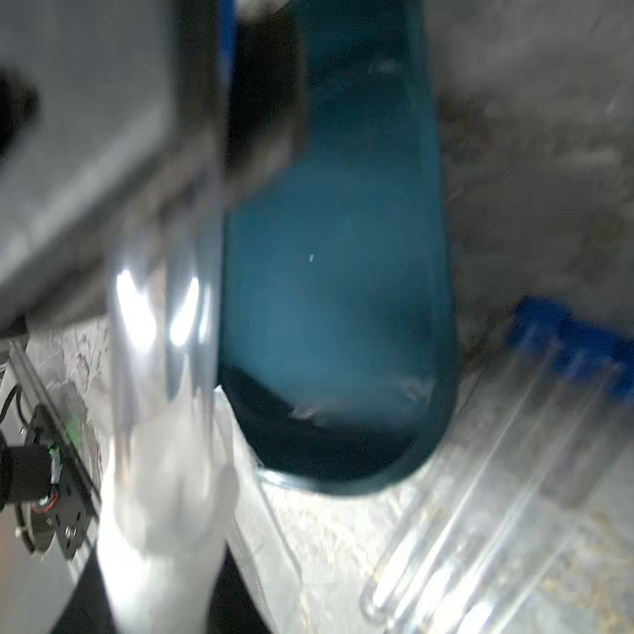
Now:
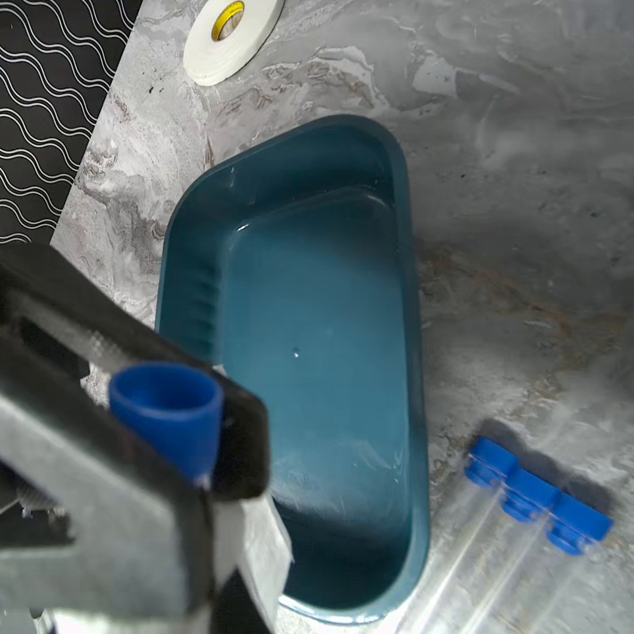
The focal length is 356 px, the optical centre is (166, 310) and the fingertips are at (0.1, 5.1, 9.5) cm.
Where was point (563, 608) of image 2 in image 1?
out of view
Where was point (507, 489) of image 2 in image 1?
[561, 348]
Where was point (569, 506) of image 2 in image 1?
out of view
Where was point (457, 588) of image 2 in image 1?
[500, 470]
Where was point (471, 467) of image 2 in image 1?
[514, 331]
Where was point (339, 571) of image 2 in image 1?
[342, 455]
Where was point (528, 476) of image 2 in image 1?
[587, 330]
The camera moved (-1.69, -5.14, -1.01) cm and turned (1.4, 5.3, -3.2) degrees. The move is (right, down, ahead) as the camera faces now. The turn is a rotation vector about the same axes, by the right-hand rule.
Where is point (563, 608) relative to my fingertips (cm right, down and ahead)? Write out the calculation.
In image 1: out of view, so can't triangulate
Depth by eye ~ 15.2 cm
Right of the camera ~ 17.0 cm
Down from the camera ~ 11.9 cm
Offset = (right, down, depth) - fingertips = (17.0, 11.9, 15.2) - (0.1, 5.1, 9.5) = (16.9, 6.8, 5.7) cm
Between the fingers? no
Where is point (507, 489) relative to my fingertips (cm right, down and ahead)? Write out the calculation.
In image 1: (561, 348)
Lens distortion: small, but non-square pixels can throw off triangulation
Depth by eye ~ 16.4 cm
Right of the camera ~ 15.8 cm
Down from the camera ~ 7.7 cm
Offset = (right, down, depth) - fingertips = (15.8, 7.7, 16.4) - (0.1, 5.1, 9.5) = (15.7, 2.6, 6.9) cm
Between the fingers? no
